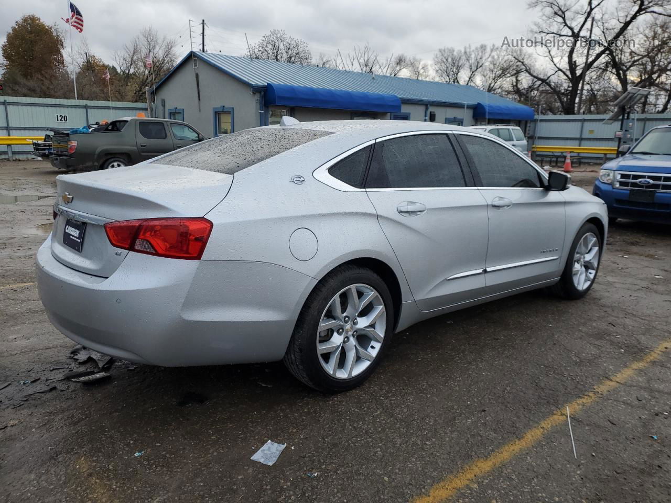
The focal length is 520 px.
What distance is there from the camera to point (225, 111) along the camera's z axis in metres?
20.3

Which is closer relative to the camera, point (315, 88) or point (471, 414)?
point (471, 414)

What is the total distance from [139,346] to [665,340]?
12.5 ft

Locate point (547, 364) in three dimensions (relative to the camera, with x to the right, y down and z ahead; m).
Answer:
(1.44, 0.77, 3.54)

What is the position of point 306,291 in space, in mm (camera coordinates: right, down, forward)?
(-147, 206, 2678)

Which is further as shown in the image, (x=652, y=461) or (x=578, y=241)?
(x=578, y=241)

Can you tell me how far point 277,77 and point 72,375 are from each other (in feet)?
60.7

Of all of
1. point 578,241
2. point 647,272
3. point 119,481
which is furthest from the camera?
point 647,272

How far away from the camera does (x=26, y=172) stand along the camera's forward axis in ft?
57.3

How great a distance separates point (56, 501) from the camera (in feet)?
6.99

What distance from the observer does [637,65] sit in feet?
116

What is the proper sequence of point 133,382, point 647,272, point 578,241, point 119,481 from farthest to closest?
point 647,272 > point 578,241 > point 133,382 > point 119,481

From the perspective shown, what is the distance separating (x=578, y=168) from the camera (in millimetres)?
24875

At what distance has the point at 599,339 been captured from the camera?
13.2 feet

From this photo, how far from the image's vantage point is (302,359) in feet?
9.05

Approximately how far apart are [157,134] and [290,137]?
12274 mm

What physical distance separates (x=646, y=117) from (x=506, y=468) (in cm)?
2840

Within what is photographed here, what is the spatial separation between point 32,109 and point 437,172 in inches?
974

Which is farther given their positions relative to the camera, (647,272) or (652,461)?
(647,272)

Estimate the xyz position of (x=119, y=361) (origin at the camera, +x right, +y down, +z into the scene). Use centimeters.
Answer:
(-144, 73, 348)

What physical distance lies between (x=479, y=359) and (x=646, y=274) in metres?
3.54

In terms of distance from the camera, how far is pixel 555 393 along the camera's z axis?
3.13m

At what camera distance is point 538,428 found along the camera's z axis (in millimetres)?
2754
